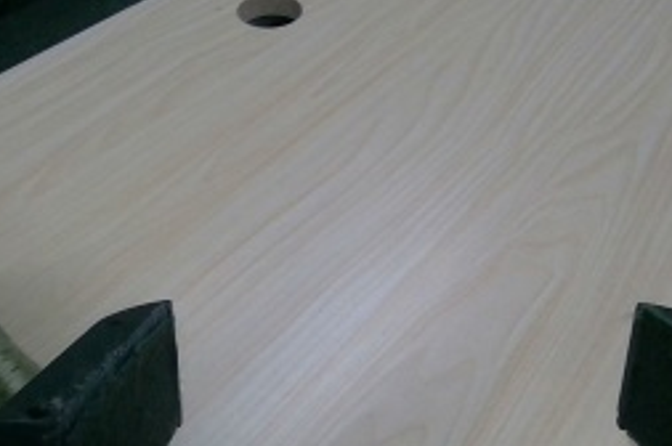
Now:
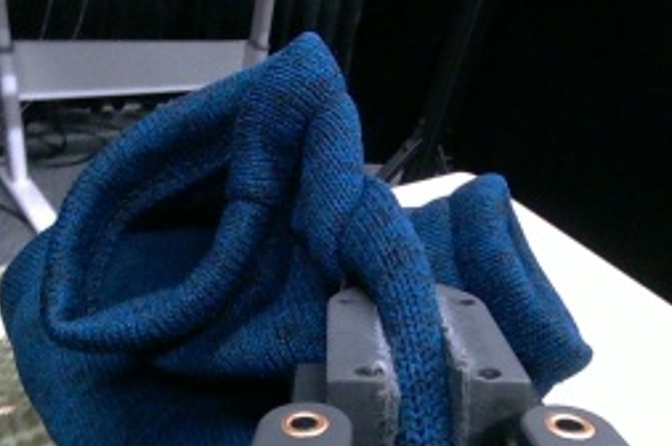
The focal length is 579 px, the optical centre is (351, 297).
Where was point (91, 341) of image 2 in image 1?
moved
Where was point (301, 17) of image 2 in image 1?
out of view
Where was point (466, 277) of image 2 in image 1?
moved
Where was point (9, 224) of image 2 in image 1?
out of view
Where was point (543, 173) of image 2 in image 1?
out of view
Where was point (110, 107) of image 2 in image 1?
out of view
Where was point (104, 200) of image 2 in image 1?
moved
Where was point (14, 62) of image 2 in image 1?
out of view
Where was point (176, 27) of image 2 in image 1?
out of view
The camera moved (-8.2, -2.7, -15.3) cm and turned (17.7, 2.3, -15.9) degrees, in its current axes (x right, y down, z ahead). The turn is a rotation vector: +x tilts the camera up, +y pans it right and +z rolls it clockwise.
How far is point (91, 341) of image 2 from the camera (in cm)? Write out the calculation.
In image 1: it moved, so can't triangulate
Depth by eye ≈ 11.5 cm
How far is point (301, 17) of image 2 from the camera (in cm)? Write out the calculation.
In image 1: out of view, so can't triangulate
Depth by eye ≈ 228.2 cm
